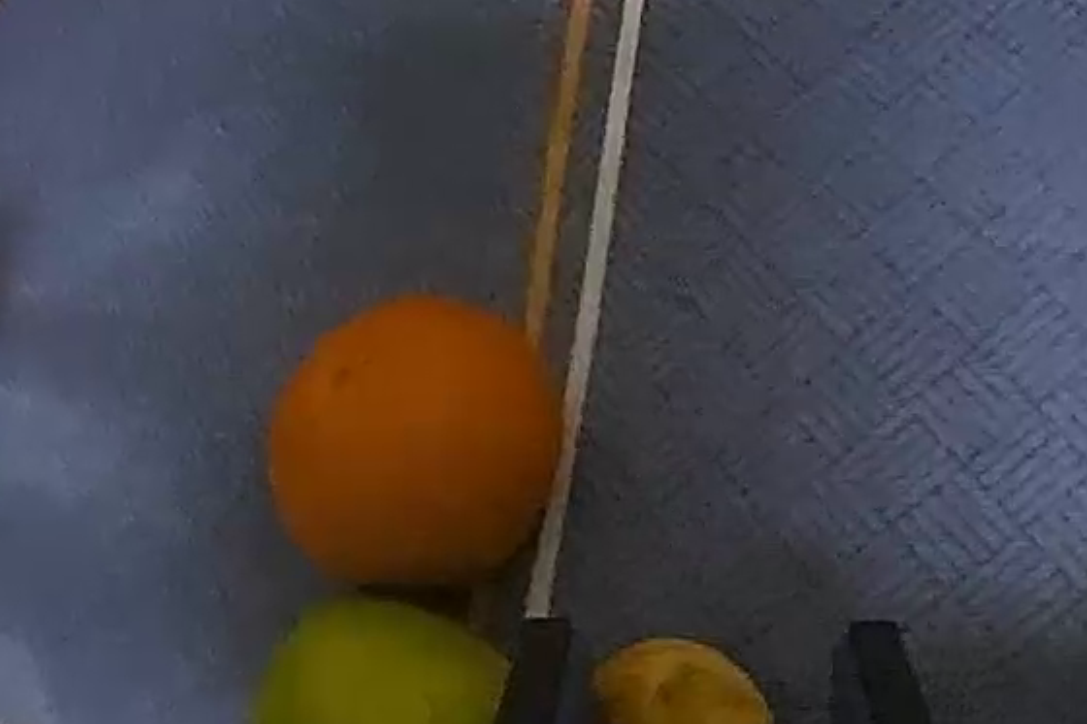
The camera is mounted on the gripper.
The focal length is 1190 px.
In a top-to-bottom list of what's in the photo, would the tangerine at (416, 431) be placed after the green fruit at (373, 686)?
No.
To centre the green fruit at (373, 686) in the shot, which way should the camera pan, left or right?
Left.
